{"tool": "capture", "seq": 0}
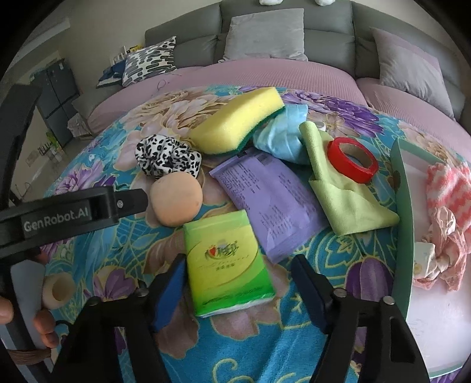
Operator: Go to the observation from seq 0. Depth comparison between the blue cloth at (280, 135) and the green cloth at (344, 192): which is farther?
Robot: blue cloth
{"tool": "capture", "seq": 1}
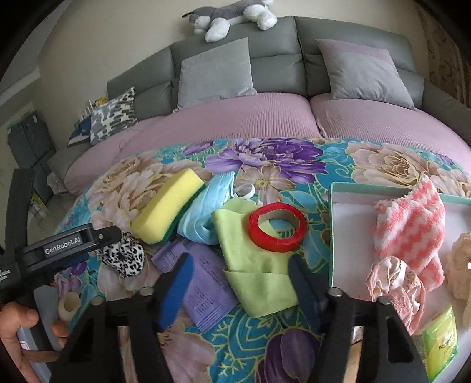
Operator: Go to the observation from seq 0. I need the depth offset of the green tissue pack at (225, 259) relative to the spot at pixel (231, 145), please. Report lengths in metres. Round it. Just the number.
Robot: -0.05
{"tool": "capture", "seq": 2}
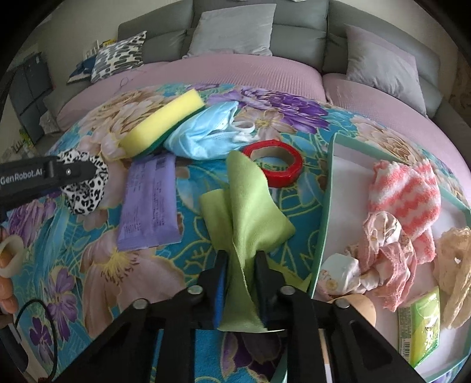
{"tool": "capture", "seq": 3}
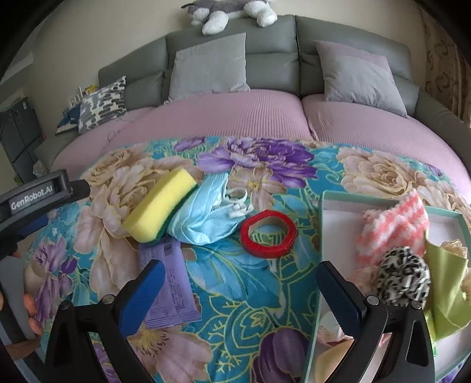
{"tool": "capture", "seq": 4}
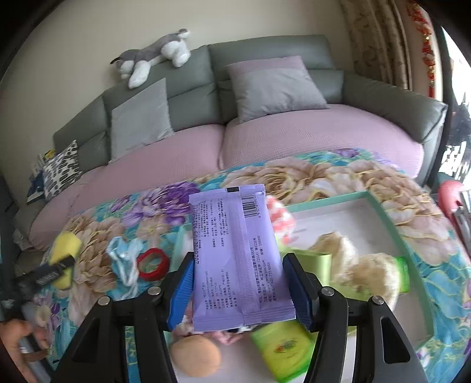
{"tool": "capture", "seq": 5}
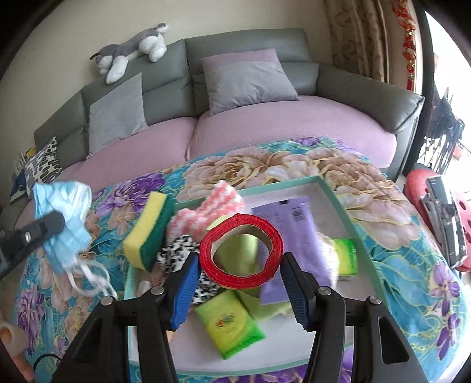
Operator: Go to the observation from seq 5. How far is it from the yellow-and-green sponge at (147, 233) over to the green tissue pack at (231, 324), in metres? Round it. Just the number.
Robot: 0.13
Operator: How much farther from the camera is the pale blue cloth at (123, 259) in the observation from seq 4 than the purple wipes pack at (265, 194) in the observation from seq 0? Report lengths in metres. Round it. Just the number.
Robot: 0.09
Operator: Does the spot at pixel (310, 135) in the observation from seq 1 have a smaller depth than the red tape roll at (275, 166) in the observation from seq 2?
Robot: No.
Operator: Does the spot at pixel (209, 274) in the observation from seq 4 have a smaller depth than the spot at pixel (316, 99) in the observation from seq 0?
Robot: Yes.
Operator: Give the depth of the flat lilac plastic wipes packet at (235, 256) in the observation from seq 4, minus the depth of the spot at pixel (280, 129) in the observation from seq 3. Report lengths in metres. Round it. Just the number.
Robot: -0.29
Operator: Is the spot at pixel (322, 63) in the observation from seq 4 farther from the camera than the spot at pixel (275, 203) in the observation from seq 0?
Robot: Yes.
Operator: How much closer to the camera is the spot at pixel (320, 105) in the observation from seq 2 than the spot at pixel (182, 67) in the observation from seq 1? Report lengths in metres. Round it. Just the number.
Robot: 0.47
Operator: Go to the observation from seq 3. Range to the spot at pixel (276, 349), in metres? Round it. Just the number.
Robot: 0.12
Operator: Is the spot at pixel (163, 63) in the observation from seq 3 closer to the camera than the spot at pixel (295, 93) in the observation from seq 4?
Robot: No.
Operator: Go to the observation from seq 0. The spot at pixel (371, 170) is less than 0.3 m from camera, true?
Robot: Yes.
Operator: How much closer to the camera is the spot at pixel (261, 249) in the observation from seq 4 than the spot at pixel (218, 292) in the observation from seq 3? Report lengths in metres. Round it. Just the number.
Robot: 0.05
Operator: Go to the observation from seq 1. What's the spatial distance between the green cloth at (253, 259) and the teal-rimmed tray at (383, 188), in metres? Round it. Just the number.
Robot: 0.16
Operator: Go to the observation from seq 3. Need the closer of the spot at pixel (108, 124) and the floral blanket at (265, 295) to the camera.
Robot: floral blanket at (265, 295)
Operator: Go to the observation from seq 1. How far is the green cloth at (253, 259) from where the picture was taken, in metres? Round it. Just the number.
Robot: 0.16
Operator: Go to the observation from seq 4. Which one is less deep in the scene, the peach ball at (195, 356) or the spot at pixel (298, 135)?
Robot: peach ball at (195, 356)
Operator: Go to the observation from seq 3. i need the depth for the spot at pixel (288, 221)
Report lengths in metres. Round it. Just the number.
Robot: 0.19
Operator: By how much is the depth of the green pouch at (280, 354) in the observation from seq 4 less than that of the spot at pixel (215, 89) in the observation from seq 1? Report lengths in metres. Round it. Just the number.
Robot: 0.56
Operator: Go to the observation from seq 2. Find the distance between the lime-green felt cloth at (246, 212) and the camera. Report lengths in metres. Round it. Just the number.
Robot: 0.12
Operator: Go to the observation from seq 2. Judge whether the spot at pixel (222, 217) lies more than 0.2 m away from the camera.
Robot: No.
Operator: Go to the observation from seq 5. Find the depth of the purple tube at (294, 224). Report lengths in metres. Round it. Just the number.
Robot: 0.16
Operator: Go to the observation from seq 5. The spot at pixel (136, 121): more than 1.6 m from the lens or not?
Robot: No.
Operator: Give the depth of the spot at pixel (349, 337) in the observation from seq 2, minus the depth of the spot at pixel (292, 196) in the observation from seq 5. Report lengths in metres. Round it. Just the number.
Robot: -0.23
